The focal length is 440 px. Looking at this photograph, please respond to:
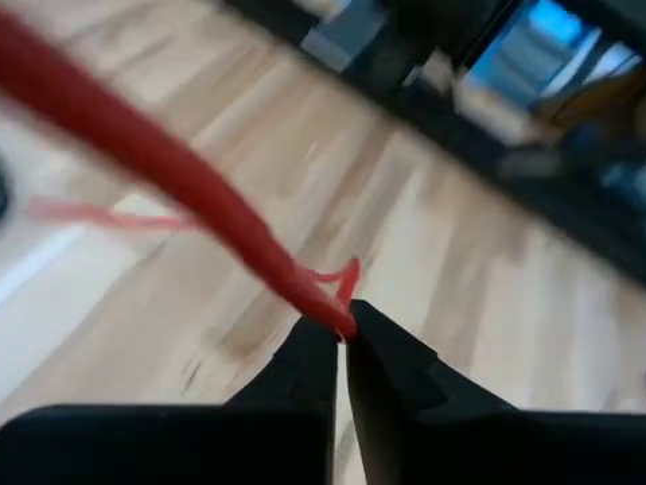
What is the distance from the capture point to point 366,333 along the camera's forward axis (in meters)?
0.08

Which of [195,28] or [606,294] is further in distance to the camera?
[606,294]

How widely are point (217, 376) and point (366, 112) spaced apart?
0.31 metres

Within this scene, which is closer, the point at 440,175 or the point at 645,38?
the point at 440,175

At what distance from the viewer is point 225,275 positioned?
27.4 centimetres

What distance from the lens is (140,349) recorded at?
0.748ft

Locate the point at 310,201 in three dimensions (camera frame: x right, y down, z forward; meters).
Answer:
(-0.011, -0.032, 0.342)

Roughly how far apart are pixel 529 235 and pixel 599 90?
34.48 inches

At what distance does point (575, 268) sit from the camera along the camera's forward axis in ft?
1.44

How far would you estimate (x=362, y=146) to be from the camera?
0.41 m

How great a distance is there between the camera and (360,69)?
44.0 cm

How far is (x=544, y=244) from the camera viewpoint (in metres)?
0.44

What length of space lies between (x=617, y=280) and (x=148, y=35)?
1.665ft

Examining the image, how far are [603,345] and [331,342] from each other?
1.326ft

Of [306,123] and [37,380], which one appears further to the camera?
[306,123]

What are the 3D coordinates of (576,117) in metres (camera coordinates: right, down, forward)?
(0.627, -0.309, 1.125)

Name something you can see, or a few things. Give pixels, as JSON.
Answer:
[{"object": "red cord", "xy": [125, 154]}]

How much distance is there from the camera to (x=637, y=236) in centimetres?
48.0
